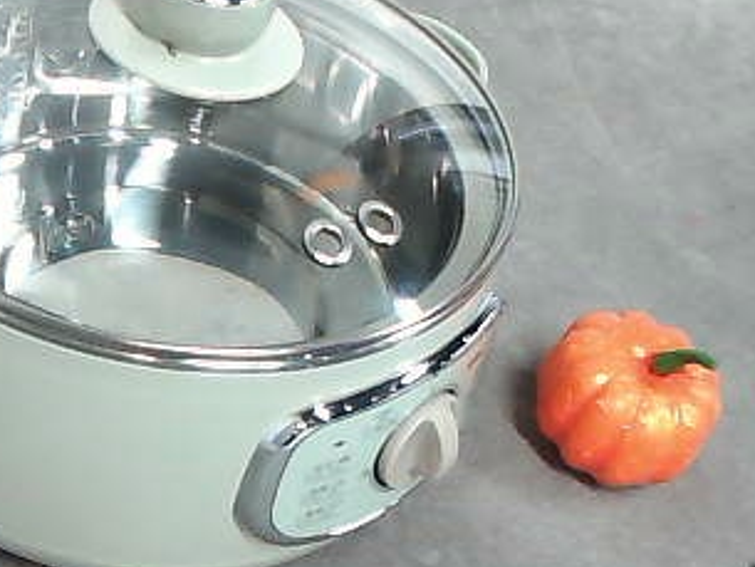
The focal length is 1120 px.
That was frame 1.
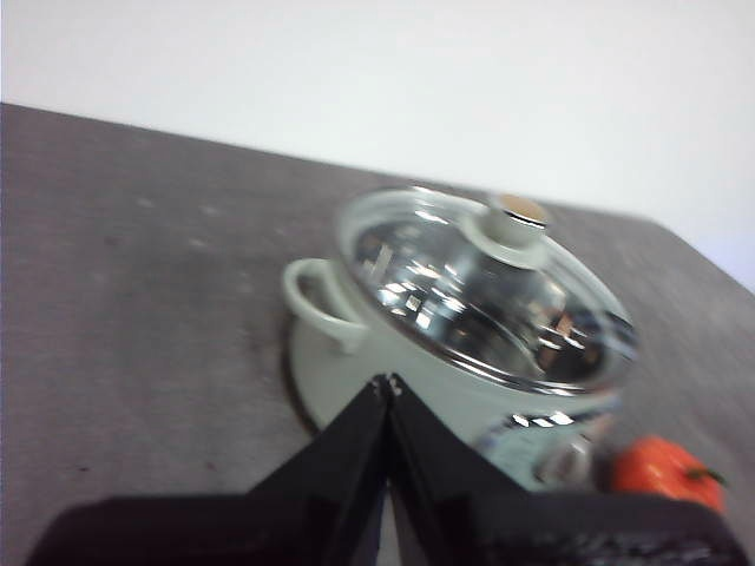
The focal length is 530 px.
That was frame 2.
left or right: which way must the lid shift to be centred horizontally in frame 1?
Right
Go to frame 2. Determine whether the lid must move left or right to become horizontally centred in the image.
Left
